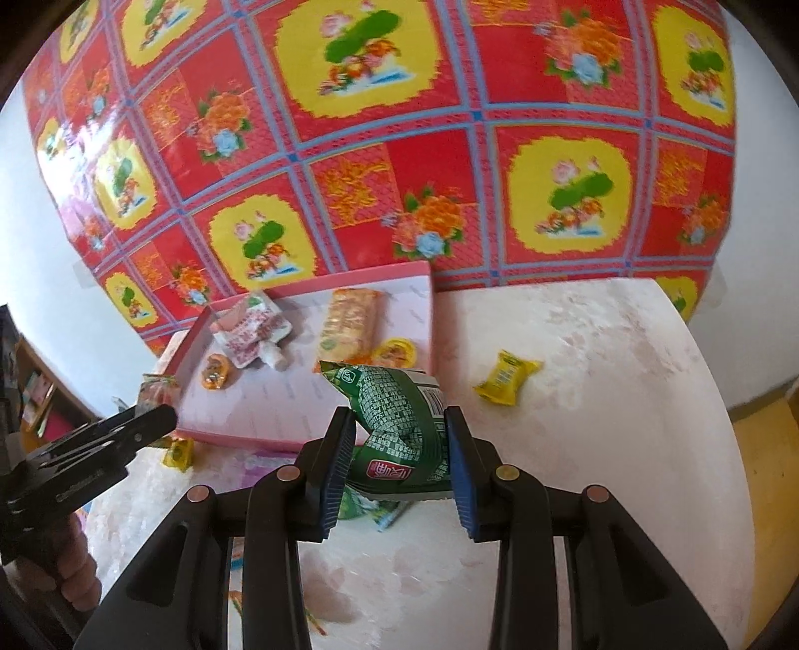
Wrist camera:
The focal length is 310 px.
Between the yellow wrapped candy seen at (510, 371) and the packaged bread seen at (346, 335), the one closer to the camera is the yellow wrapped candy.
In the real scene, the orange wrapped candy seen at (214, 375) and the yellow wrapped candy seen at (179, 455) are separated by 9 cm, point to point.
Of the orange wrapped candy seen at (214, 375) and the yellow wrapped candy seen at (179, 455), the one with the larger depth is the orange wrapped candy.
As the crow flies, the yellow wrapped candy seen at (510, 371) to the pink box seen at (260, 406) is 20 cm.
